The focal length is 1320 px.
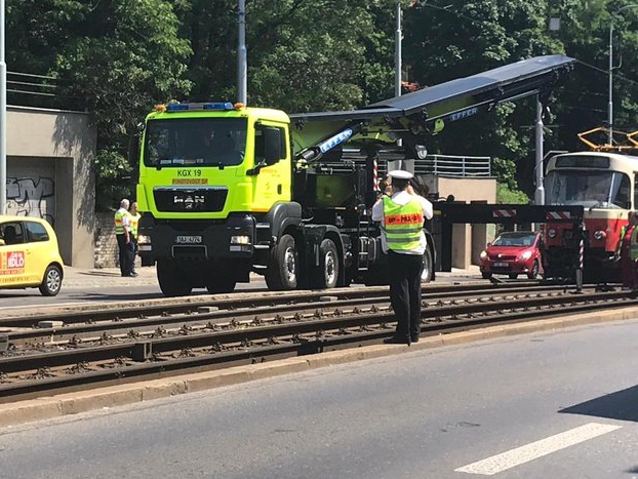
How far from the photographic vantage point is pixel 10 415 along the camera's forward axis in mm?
9205

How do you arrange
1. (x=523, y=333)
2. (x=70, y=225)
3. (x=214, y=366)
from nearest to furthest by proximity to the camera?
(x=214, y=366), (x=523, y=333), (x=70, y=225)

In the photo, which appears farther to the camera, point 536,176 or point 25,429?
point 536,176

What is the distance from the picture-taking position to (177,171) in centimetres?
2209

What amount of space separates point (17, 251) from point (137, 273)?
9686 millimetres

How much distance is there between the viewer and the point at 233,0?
40.7 m

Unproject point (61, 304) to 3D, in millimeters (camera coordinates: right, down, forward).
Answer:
(-4101, 1027, 20988)

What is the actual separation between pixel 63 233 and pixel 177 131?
13900 millimetres

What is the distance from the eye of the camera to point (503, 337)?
16383 millimetres

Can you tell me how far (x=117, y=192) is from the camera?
119 feet

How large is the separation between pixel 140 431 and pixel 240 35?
25590mm

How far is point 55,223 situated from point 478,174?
20940 millimetres

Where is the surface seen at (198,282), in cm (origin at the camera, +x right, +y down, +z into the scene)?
(-219, 78, 2392)

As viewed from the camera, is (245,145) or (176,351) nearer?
(176,351)

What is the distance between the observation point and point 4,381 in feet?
34.0

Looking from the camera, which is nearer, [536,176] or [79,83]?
[79,83]

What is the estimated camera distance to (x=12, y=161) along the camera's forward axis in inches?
1335

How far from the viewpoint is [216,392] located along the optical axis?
438 inches

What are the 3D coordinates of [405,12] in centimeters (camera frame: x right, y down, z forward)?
(365, -954, 5532)

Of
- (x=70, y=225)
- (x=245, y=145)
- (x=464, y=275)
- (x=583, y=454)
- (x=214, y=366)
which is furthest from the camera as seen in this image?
(x=464, y=275)

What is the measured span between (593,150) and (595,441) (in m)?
25.5

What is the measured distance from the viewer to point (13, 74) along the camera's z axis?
33848mm

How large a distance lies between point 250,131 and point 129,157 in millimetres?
15908
